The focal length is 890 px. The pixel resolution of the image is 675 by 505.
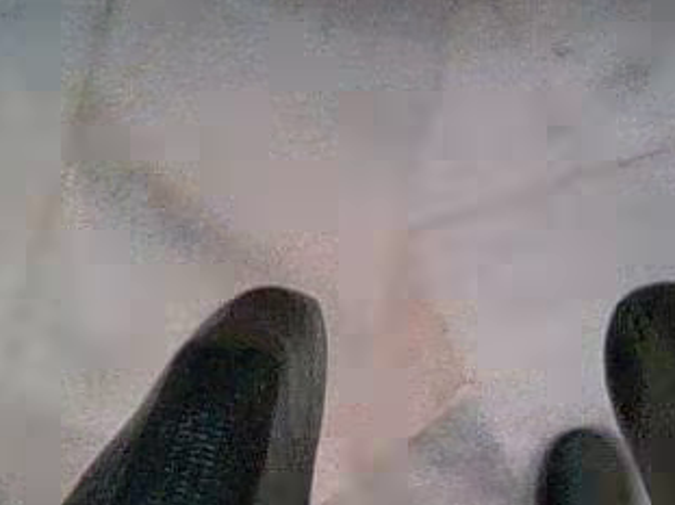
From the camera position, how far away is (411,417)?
60.3 cm

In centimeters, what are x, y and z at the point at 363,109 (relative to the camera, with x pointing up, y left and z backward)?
(10.4, -2.0, -64.2)

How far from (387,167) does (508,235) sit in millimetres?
100

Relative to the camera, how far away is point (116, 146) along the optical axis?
676 mm

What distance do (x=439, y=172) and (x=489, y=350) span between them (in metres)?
0.131

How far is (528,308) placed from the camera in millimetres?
599

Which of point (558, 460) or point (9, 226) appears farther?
point (9, 226)

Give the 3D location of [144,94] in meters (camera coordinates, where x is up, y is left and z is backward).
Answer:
(0.119, 0.144, -0.678)

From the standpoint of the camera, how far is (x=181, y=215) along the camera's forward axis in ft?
2.154

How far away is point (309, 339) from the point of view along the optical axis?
90mm

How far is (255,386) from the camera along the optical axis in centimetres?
7.1

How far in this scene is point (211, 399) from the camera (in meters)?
0.069

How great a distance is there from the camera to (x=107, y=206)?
66.9cm

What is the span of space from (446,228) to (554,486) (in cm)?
19.1

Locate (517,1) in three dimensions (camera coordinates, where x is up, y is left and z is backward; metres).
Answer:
(0.184, -0.132, -0.634)

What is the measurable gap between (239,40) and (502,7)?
0.196 m

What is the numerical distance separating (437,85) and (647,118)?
0.152 metres

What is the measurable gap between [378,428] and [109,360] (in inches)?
7.94

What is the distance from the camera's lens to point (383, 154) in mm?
635
